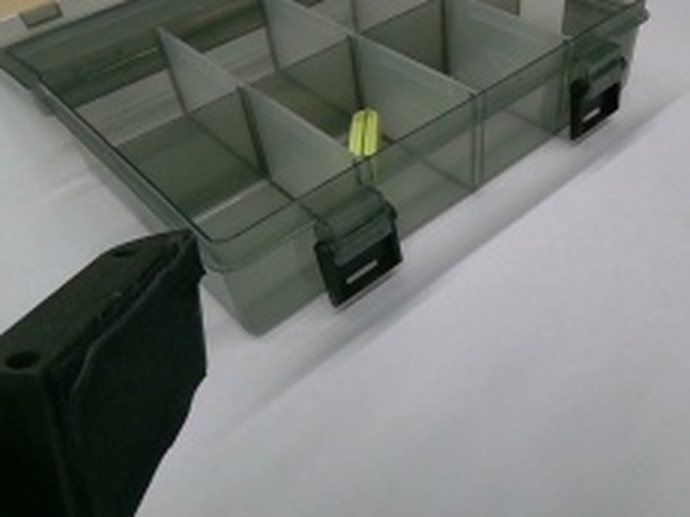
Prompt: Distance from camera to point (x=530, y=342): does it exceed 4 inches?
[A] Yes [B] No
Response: A

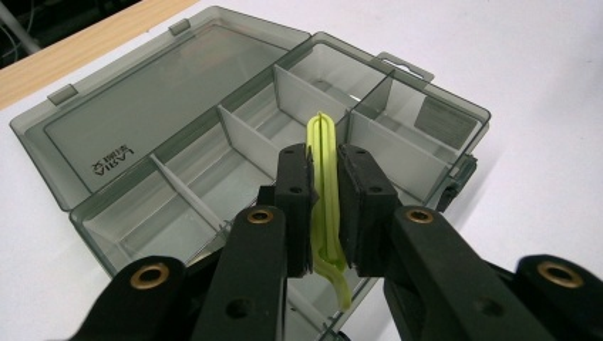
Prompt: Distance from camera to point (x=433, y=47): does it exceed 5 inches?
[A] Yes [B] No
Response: A

